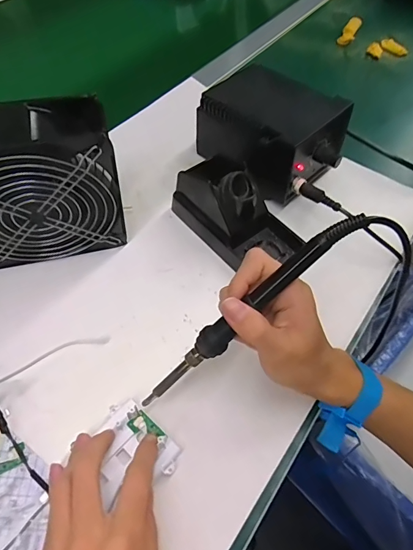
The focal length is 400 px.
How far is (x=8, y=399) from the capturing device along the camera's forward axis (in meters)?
0.328

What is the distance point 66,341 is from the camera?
0.367 metres

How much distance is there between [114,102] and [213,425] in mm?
776

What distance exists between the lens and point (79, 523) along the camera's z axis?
0.236 meters

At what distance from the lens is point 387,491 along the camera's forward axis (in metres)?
0.457

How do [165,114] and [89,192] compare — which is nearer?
[89,192]

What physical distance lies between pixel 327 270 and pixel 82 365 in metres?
0.307

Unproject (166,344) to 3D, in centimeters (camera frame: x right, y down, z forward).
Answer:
(-3.8, 6.5, 37.1)

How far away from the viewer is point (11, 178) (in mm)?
312

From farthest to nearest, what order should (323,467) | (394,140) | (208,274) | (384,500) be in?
(394,140) → (323,467) → (384,500) → (208,274)

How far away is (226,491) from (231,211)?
250 mm

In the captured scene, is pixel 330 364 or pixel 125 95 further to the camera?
pixel 125 95

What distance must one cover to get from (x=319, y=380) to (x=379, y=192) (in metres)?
0.310

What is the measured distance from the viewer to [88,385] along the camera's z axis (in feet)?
1.148

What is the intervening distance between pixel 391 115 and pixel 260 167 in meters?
0.293

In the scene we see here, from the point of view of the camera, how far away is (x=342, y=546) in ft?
2.345

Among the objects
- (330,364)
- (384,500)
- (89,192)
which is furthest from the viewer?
(384,500)

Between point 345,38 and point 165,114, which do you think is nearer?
point 165,114

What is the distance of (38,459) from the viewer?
0.309 metres

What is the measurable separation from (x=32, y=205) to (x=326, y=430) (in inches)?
12.24

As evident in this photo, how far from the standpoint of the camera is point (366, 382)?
0.325 meters

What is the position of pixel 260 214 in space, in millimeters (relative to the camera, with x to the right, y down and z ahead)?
(58, -65, 424)

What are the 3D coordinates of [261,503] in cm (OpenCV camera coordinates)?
(4.1, 17.2, 29.9)
